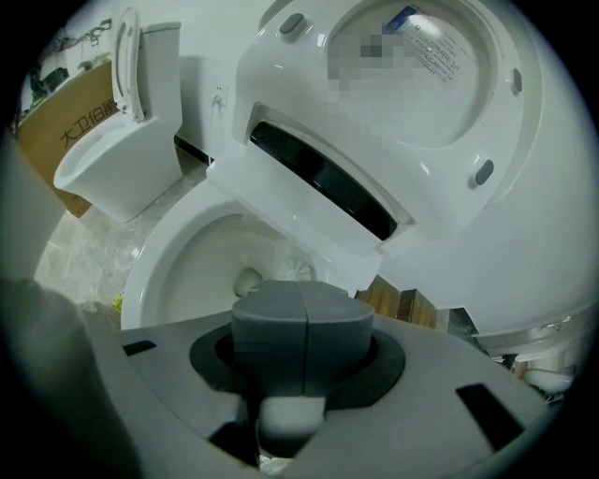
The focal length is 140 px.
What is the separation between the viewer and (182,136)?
597 mm

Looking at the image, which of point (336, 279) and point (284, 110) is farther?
point (336, 279)

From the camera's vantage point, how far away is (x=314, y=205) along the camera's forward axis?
23.3 centimetres

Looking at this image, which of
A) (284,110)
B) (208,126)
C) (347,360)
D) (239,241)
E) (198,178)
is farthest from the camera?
(198,178)

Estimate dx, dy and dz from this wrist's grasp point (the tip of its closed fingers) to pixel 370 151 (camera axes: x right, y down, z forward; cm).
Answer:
(9.4, -16.0, 4.3)

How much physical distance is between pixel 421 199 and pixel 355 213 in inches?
3.98

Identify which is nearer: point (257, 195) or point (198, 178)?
point (257, 195)

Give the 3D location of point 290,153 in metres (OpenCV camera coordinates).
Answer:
(-0.014, -0.132, 0.206)

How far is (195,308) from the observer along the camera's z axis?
0.301 metres

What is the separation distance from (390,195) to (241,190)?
0.252 meters

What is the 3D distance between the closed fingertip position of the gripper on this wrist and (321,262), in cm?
18.6

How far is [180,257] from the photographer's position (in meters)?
0.230

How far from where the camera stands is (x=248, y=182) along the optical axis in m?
0.247

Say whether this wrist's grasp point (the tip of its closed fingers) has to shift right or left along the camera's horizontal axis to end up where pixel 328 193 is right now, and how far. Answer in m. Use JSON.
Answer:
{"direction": "right", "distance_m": 0.053}

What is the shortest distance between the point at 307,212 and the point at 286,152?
0.105 meters

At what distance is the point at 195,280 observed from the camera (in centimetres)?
30.2

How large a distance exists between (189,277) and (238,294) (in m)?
0.167

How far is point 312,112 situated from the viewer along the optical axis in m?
0.144

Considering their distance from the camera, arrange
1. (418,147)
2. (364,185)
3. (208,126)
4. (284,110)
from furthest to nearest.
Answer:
(208,126) → (364,185) → (284,110) → (418,147)

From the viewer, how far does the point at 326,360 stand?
2.77 inches

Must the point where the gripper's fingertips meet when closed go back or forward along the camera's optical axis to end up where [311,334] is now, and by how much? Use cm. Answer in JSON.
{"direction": "back", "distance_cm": 3.5}

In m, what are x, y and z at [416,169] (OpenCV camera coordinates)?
(0.143, -0.083, 0.135)

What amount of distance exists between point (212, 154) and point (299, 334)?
0.881 m

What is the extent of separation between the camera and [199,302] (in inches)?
12.39

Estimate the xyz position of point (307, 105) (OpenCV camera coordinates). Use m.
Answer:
(0.010, -0.163, 0.138)

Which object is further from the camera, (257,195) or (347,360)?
(257,195)

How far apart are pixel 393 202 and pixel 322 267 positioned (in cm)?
18.0
